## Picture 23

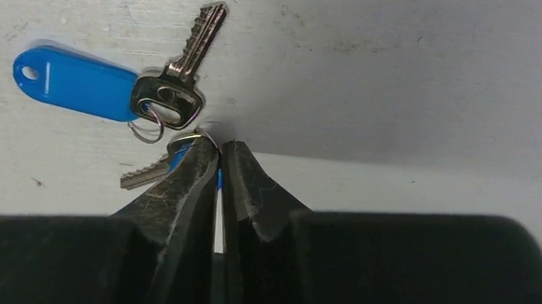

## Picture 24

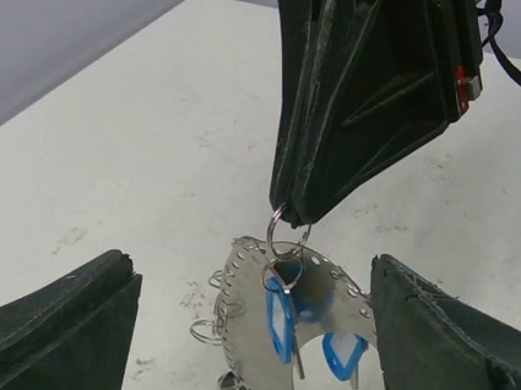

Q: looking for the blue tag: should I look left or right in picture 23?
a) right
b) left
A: b) left
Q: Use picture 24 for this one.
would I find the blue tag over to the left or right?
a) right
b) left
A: a) right
